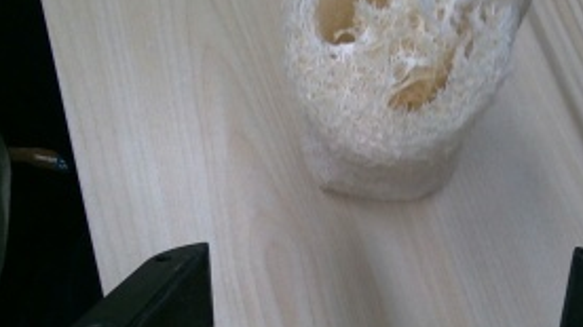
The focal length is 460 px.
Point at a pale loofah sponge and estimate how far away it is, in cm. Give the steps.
Location: (400, 45)
Endpoints: (296, 90), (493, 90)
Size in pixels = 493 - 296 = 197 px
Physical size ≈ 4.8 cm
Distance = focal length × physical size / size in pixels = 460 × 4.8 / 197 = 11.2 cm
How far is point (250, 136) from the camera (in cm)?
19.5
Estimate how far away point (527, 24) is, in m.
0.200
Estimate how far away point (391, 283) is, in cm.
18.1
